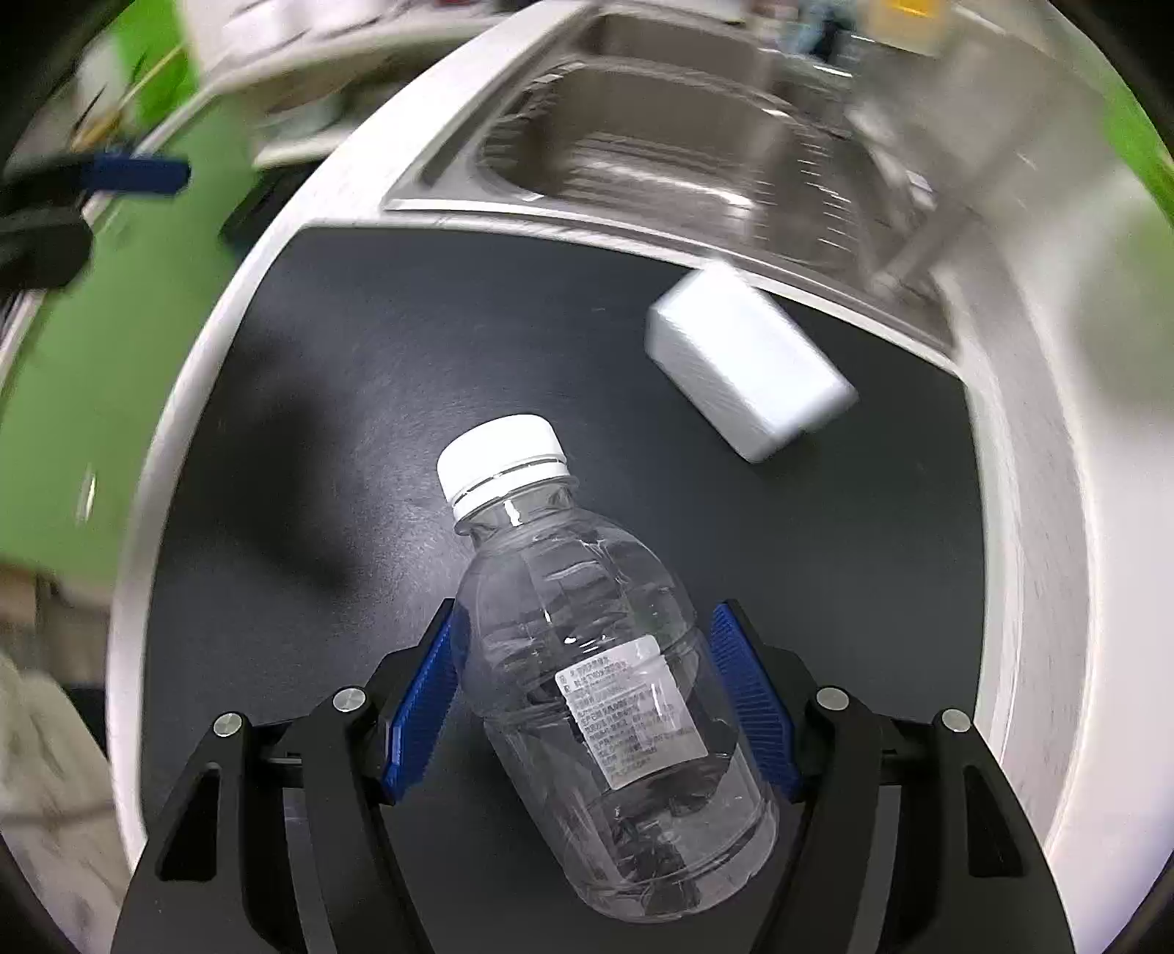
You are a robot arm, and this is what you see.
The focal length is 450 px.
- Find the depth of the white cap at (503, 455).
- Approx. 0.108 m
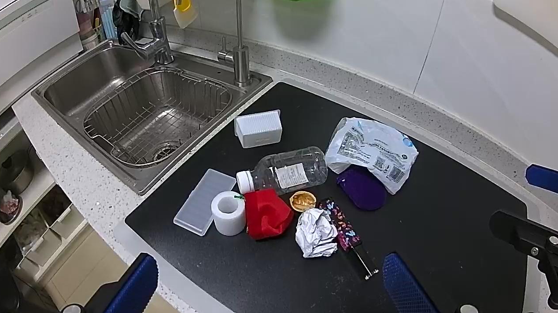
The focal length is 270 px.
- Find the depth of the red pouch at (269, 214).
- Approx. 0.335 m
